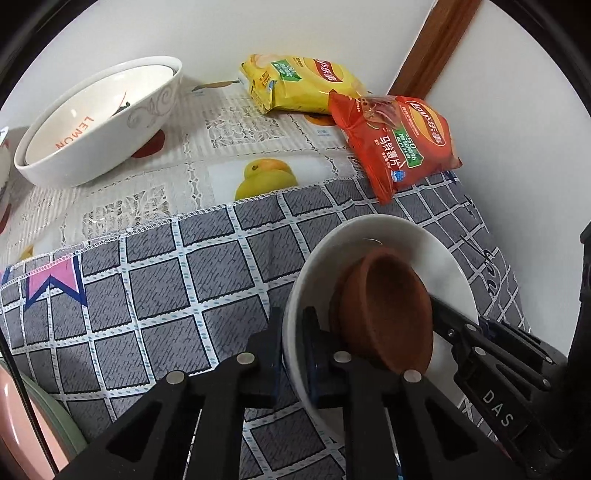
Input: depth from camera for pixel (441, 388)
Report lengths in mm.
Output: about 99mm
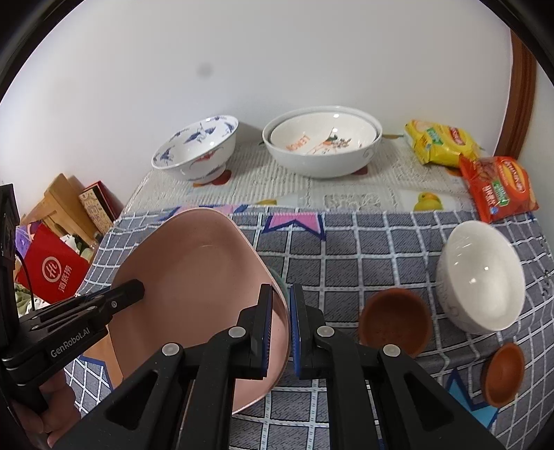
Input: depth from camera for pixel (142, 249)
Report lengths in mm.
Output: about 152mm
